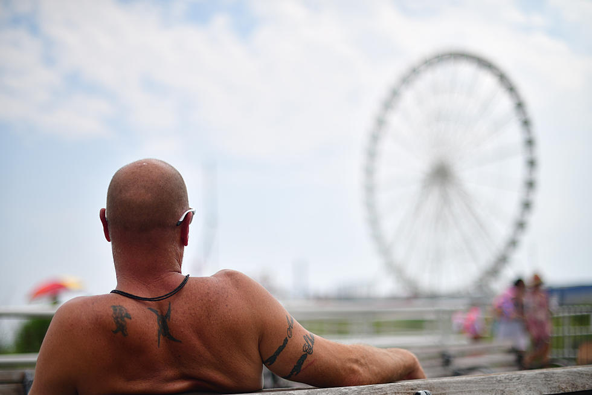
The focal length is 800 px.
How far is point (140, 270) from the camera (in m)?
1.60
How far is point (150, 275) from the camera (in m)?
1.61
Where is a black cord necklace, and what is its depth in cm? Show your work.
Location: (154, 297)
Opposite edges: (110, 293), (186, 282)
Size in the image = √((186 - 110)² + (293 - 282)²) = 77 px
True size ≈ 15.4 cm
Distance = focal length × true size / size in the image = 800 × 15.4 / 77 = 160.0 cm
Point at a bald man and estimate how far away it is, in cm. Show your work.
Location: (186, 316)
Opposite edges: (69, 301), (422, 377)
Size in the image = √((422 - 69)² + (377 - 301)²) = 361 px
True size ≈ 72.6 cm
Distance = focal length × true size / size in the image = 800 × 72.6 / 361 = 160.9 cm
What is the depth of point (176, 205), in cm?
162.4
